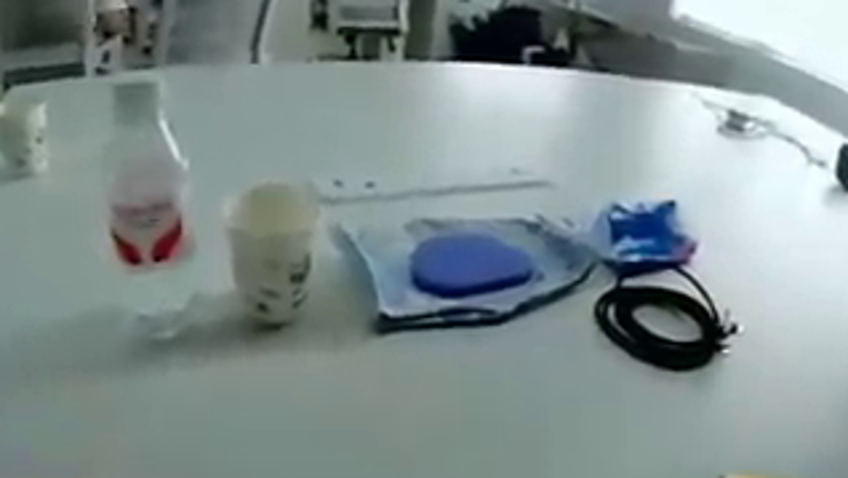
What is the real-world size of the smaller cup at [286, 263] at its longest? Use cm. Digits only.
10.1

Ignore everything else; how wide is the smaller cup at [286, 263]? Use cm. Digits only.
5.2

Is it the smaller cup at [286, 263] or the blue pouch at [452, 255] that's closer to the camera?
smaller cup

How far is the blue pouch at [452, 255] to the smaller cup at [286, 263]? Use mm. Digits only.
164

